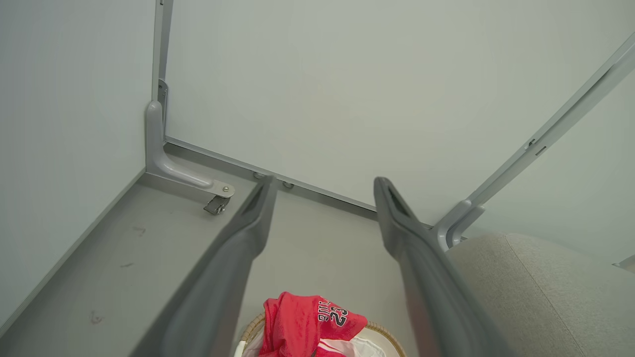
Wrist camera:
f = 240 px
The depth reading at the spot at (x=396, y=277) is 72.5 centimetres.
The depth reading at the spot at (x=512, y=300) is 43.3 centimetres.
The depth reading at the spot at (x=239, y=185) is 75.0 centimetres.
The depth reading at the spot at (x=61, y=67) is 25.4 centimetres.
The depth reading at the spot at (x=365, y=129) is 64.5 centimetres.
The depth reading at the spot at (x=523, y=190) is 77.6 centimetres.
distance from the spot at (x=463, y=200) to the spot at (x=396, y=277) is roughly 34.3 centimetres
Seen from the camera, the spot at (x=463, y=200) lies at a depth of 79.9 centimetres.
